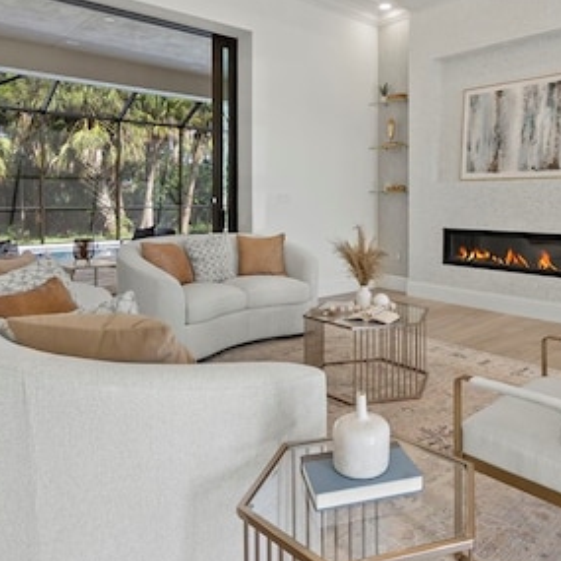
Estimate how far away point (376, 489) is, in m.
1.181
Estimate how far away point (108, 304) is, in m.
2.123
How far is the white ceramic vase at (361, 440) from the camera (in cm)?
119.6
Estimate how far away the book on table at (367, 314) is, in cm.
326.4
